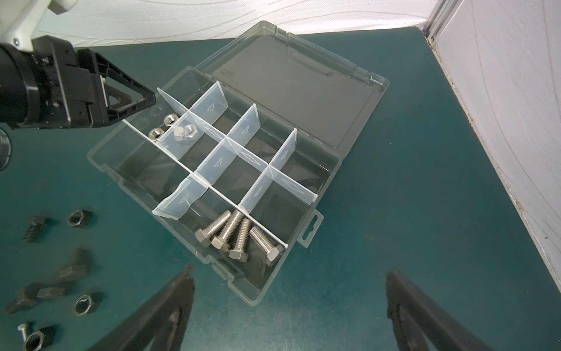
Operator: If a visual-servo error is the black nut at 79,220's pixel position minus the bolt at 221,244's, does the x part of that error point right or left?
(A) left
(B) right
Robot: (A) left
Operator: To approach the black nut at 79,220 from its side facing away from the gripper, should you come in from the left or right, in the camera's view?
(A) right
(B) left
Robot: (B) left
